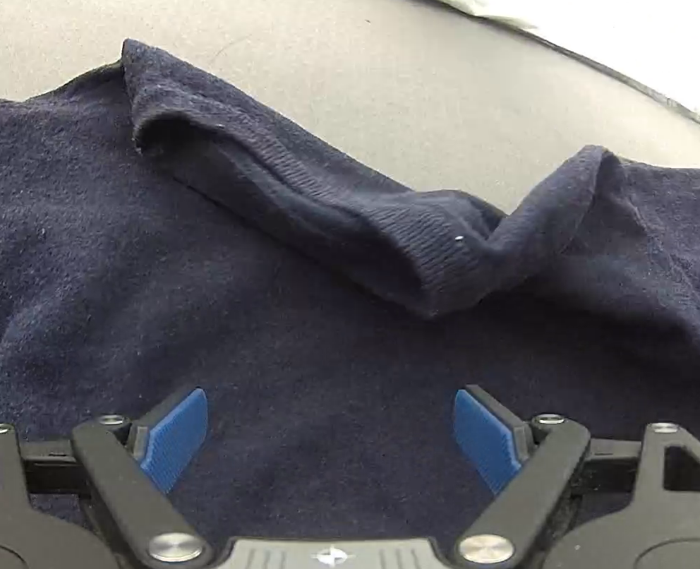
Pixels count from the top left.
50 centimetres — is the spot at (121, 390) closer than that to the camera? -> yes
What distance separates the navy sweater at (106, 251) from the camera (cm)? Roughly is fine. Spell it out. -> twenty-three centimetres
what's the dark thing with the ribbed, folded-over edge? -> A piece of knit clothing, likely a sweater.
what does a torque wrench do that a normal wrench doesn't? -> It lets you tighten a fastener to a set torque so you don't over- or under-tighten it.
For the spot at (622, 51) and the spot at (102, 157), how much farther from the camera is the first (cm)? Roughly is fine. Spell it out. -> thirty-two centimetres
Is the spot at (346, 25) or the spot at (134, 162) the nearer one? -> the spot at (134, 162)
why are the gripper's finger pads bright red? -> They're blue, not red.
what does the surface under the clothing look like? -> Plain, pale grey-beige.
